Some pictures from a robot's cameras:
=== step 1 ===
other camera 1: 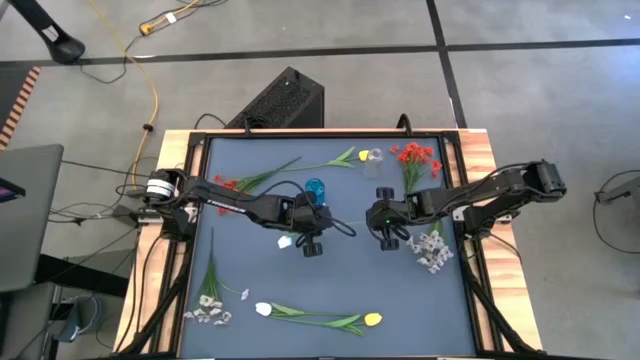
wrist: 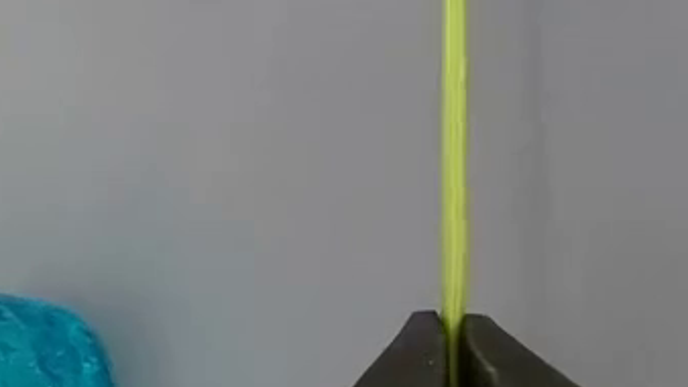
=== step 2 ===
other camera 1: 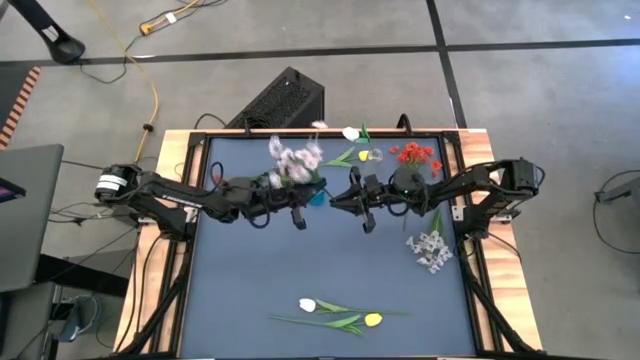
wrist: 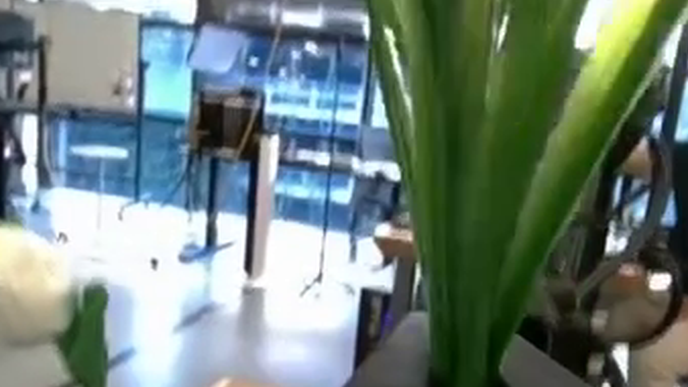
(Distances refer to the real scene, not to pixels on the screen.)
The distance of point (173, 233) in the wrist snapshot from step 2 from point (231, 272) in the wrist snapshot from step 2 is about 22.6 in.
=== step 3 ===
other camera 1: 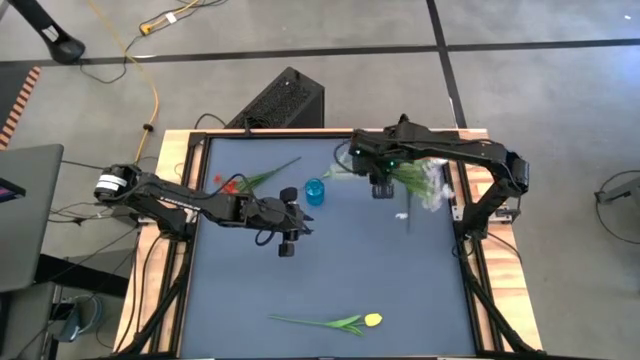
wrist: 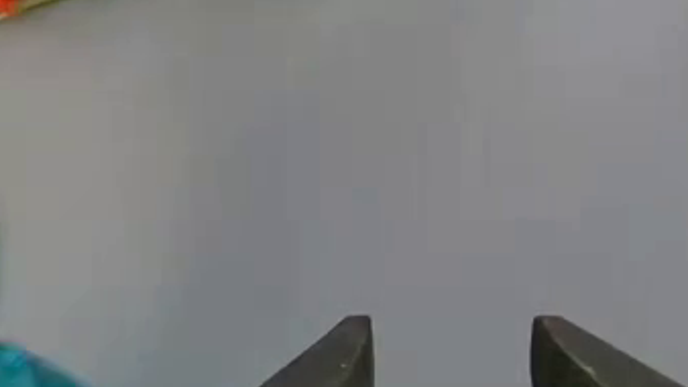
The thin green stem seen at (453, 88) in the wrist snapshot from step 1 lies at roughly 7.3 in from the camera.
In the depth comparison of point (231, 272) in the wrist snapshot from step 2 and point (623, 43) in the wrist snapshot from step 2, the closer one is point (623, 43) in the wrist snapshot from step 2.
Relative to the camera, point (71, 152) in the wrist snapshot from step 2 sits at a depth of 186.1 in.
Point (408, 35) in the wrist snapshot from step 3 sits 13.9 in from the camera.
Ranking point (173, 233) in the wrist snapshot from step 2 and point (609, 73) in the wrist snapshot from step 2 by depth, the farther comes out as point (173, 233) in the wrist snapshot from step 2.
